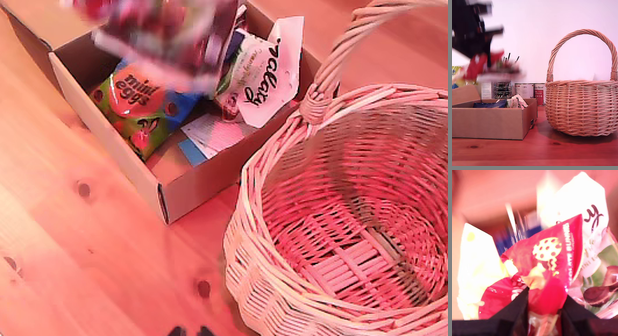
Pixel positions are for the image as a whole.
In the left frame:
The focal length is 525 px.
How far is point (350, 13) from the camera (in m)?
0.603
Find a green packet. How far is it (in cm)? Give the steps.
Location: (140, 95)
Endpoints: (115, 70), (173, 133)
Size in the image = sqrt((173 - 115)^2 + (133 - 70)^2) = 86 px
Physical size ≈ 8.7 cm
Distance = focal length * physical size / size in the image = 525 * 8.7 / 86 = 53.1 cm
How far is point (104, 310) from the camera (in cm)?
45.2
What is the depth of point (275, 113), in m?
0.497
